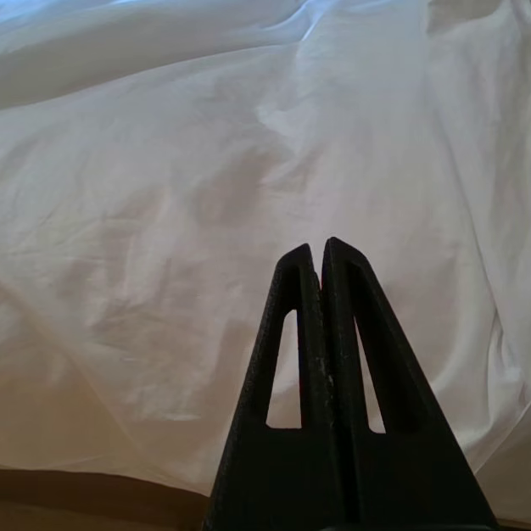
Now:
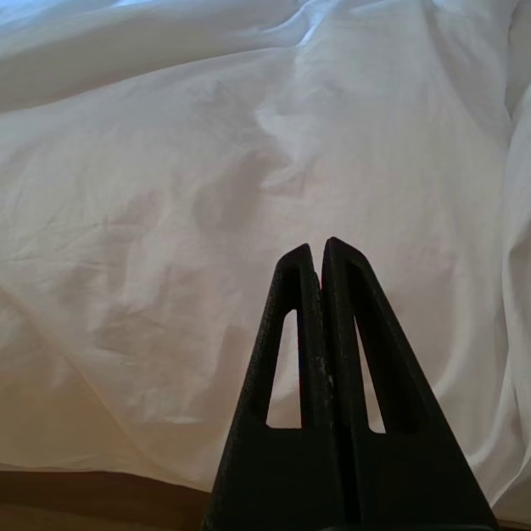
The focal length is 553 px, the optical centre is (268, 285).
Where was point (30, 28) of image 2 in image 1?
[30, 25]
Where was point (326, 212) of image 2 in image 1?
[328, 207]
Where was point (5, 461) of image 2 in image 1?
[3, 458]
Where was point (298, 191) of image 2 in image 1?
[298, 186]
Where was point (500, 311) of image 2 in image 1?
[503, 306]
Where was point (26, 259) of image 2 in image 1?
[25, 255]
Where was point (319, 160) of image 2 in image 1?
[320, 155]
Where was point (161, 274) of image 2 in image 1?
[161, 269]
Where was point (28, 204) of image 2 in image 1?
[27, 199]
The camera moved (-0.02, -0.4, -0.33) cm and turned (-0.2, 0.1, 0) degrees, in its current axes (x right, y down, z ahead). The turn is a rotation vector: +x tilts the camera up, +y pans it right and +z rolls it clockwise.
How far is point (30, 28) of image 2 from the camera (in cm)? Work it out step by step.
Same point in image 1: (30, 25)
Lens distortion: small
Without the rotation = (30, 25) rotated by (0.2, -0.1, 0) degrees = (28, 22)
Parallax in y = 22 - 28 = -6 px, too small to triangulate
Depth by eye ≈ 54.8 cm
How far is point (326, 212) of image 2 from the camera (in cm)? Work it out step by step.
Same point in image 1: (328, 207)
Lens distortion: small
Without the rotation = (328, 207) rotated by (0.2, -0.1, 0) degrees = (327, 205)
Parallax in y = 205 - 212 = -7 px, too small to triangulate
Depth by eye ≈ 37.3 cm
